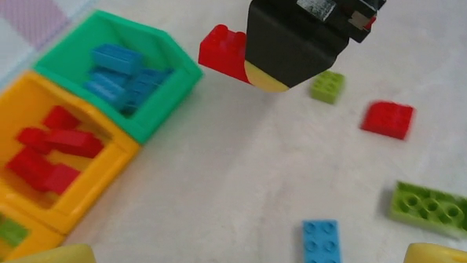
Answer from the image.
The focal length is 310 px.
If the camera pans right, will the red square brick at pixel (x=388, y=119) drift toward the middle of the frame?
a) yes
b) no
a) yes
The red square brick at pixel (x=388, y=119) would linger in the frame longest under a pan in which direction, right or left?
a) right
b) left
a) right
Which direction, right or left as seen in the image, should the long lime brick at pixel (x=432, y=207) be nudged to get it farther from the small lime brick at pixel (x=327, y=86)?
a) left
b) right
b) right
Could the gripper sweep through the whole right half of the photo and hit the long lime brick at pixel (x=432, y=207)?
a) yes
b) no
a) yes
